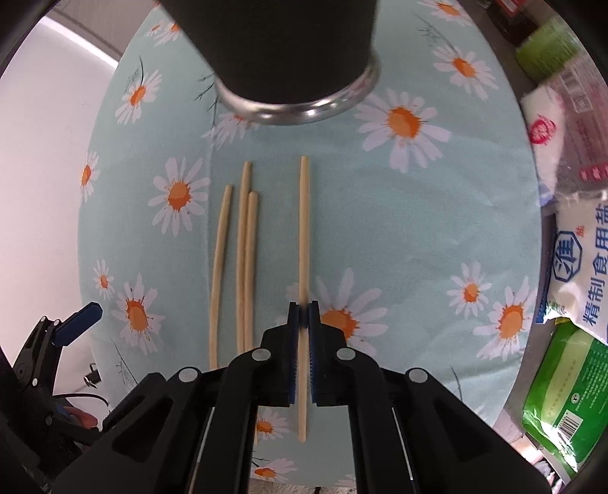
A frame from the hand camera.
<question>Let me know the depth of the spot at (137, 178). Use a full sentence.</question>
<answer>The spot at (137, 178) has a depth from the camera of 14.6 centimeters.</answer>
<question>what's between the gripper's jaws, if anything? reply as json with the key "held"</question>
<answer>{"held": "thin light wooden stick"}</answer>
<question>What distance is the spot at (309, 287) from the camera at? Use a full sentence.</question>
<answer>The estimated depth of the spot at (309, 287) from the camera is 13.4 centimeters.</answer>
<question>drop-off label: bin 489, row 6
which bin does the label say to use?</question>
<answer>the label says to use bin 489.</answer>
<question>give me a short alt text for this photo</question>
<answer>gripper over thin sticks on a daisy-print cloth</answer>
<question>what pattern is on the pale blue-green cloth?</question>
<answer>white daisies with orange centers</answer>
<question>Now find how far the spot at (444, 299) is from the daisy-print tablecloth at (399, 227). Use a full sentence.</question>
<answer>A string stretched from the daisy-print tablecloth at (399, 227) to the spot at (444, 299) would measure 5.4 centimeters.</answer>
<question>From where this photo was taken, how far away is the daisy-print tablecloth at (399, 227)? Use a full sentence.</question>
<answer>Along the camera's viewing axis, the daisy-print tablecloth at (399, 227) is 12.5 centimeters out.</answer>
